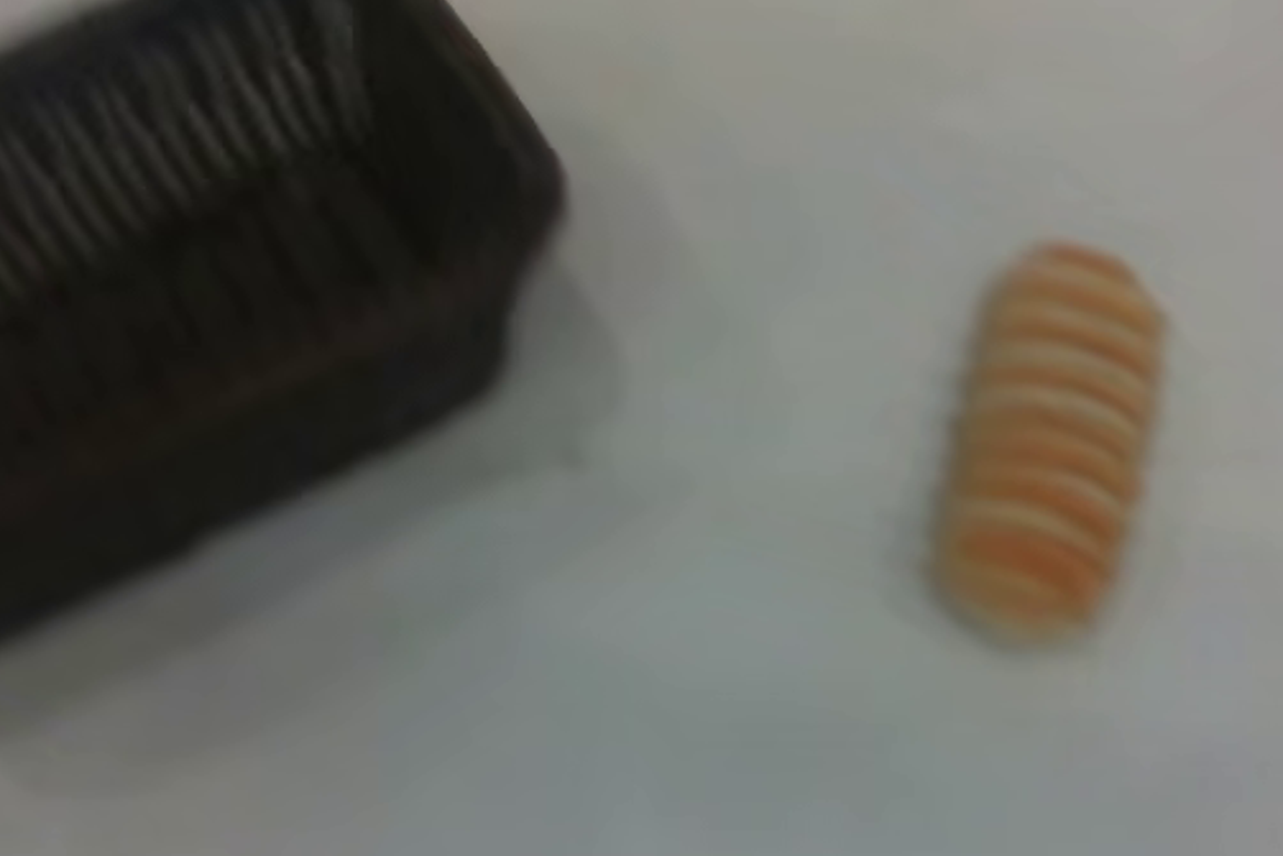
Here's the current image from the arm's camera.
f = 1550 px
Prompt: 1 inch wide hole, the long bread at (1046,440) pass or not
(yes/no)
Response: No

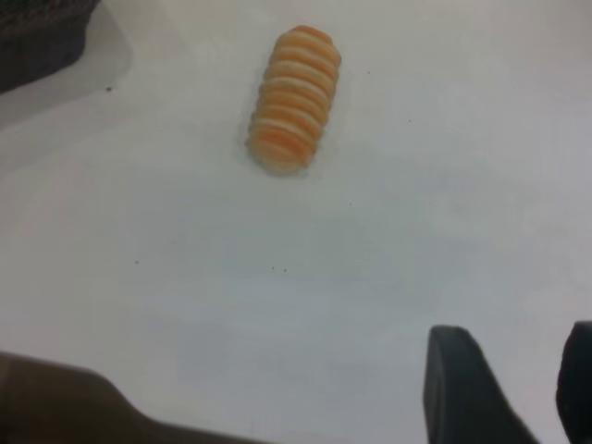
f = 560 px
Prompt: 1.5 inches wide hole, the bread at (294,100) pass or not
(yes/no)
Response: No

